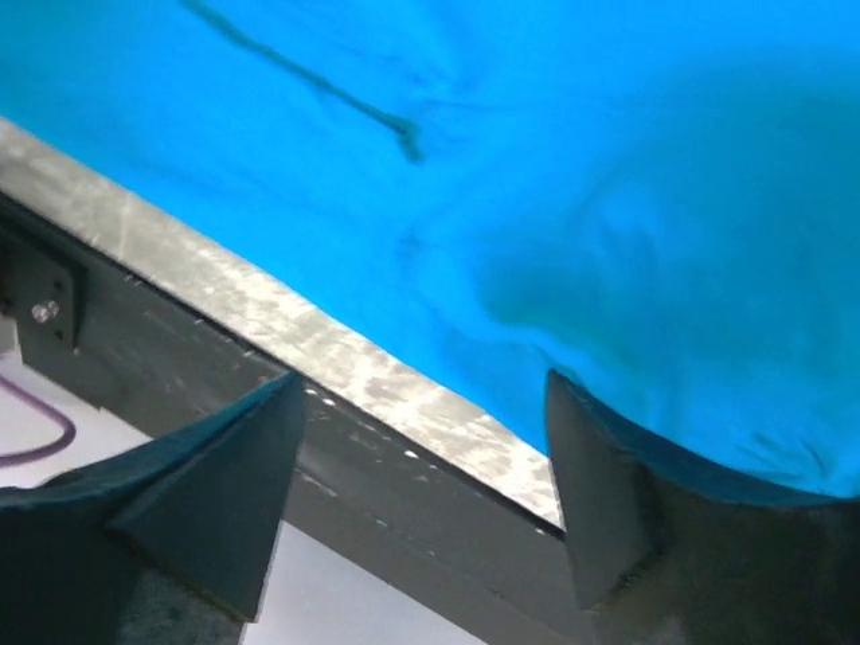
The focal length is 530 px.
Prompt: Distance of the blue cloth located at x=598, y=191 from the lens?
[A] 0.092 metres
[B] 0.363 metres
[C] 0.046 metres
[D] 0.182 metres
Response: [D] 0.182 metres

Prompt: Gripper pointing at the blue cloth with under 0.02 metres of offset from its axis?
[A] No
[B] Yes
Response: [A] No

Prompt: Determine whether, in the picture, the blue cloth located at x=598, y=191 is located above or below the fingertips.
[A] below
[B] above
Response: [B] above

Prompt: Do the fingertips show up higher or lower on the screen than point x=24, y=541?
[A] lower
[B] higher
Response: [B] higher

